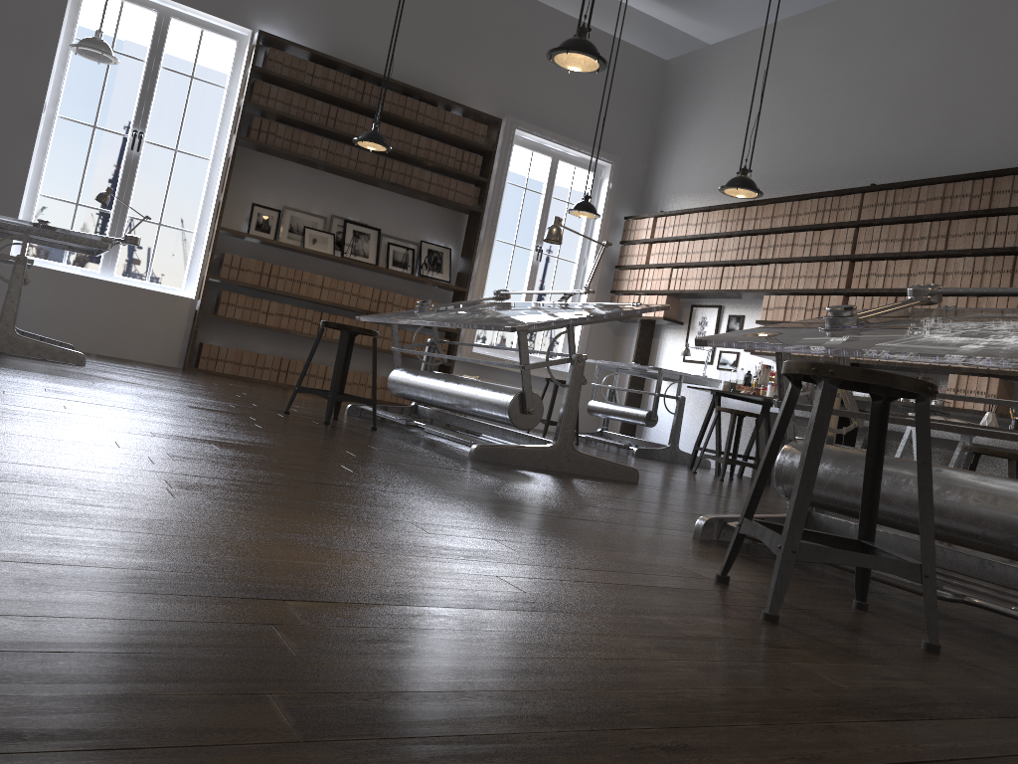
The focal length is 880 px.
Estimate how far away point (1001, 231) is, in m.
5.883
